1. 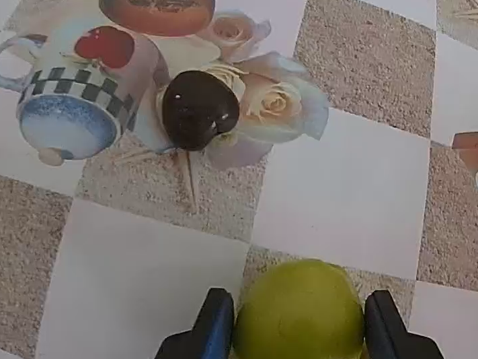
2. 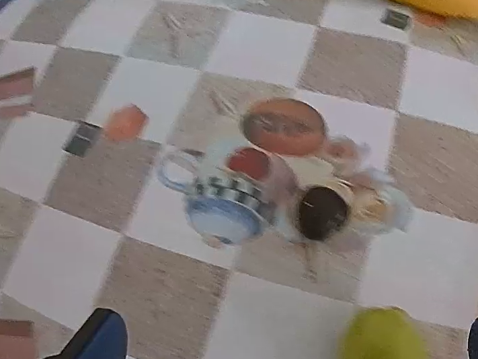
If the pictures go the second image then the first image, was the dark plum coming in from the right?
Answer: Yes
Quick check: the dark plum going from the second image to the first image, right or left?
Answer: Left
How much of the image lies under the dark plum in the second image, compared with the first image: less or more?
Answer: Less
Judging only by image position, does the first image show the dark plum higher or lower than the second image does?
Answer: Higher
